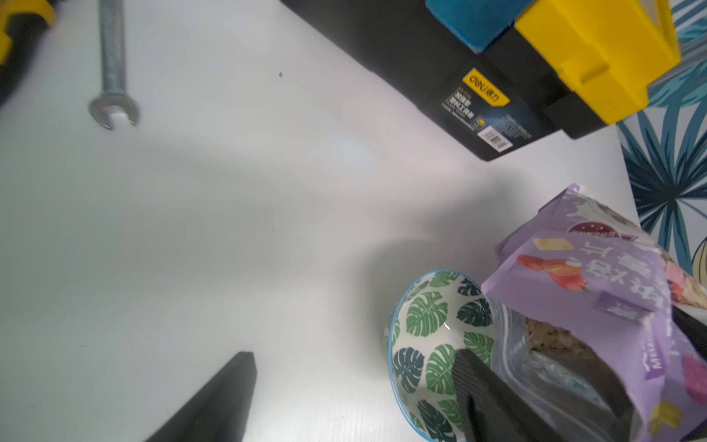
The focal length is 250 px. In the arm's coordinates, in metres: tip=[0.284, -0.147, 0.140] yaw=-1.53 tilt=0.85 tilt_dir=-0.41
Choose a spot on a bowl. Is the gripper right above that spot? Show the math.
Bowl: pixel (428, 336)
Spot straight below the gripper: (285, 324)
Offset right in the image ≈ 0.136 m
Offset up in the image ≈ -0.016 m
Image right, in the arm's axes = (cos(yaw), sin(yaw)) = (cos(-1.53), sin(-1.53)) = (0.041, -0.999)
Image up, in the arm's axes = (-sin(yaw), cos(yaw)) = (0.999, 0.041)
Move = offset right × image right + offset up × image up = 0.136 × (0.041, -0.999) + (-0.016) × (0.999, 0.041) = (-0.010, -0.137) m
Goal = tip + move = (0.284, -0.147) + (-0.010, -0.137) = (0.274, -0.284) m
Length of the move = √((-0.010)² + (-0.137)²) = 0.137 m
Lined up (within 0.02 m)? 0.137 ≥ 0.02, so no
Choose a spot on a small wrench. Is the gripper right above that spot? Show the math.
Small wrench: pixel (113, 76)
Spot straight below the gripper: (285, 324)
Offset right in the image ≈ -0.141 m
Offset up in the image ≈ 0.172 m
Image right, in the arm's axes = (cos(yaw), sin(yaw)) = (cos(-1.53), sin(-1.53)) = (0.041, -0.999)
Image up, in the arm's axes = (-sin(yaw), cos(yaw)) = (0.999, 0.041)
Move = offset right × image right + offset up × image up = -0.141 × (0.041, -0.999) + 0.172 × (0.999, 0.041) = (0.166, 0.148) m
Goal = tip + move = (0.284, -0.147) + (0.166, 0.148) = (0.450, 0.001) m
Length of the move = √(0.166² + 0.148²) = 0.222 m
Lined up (within 0.02 m)? 0.222 ≥ 0.02, so no
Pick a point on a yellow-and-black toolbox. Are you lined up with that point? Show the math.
Yellow-and-black toolbox: pixel (497, 57)
Spot straight below the gripper: (285, 324)
Offset right in the image ≈ 0.152 m
Offset up in the image ≈ 0.217 m
Image right, in the arm's axes = (cos(yaw), sin(yaw)) = (cos(-1.53), sin(-1.53)) = (0.041, -0.999)
Image up, in the arm's axes = (-sin(yaw), cos(yaw)) = (0.999, 0.041)
Move = offset right × image right + offset up × image up = 0.152 × (0.041, -0.999) + 0.217 × (0.999, 0.041) = (0.223, -0.143) m
Goal = tip + move = (0.284, -0.147) + (0.223, -0.143) = (0.507, -0.290) m
Length of the move = √(0.223² + (-0.143)²) = 0.265 m
Lined up (within 0.02 m)? 0.265 ≥ 0.02, so no
